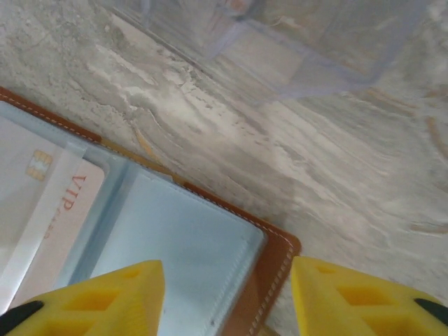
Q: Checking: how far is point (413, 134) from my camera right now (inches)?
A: It's roughly 4.9 inches from the lens.
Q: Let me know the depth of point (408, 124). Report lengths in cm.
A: Point (408, 124) sits about 12.4 centimetres away.
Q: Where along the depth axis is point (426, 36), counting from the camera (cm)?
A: I'd estimate 12.3 centimetres.
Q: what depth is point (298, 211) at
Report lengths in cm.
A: 12.5 centimetres from the camera.
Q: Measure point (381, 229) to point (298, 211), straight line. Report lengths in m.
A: They're about 0.039 metres apart.
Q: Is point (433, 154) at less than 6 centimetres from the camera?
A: No
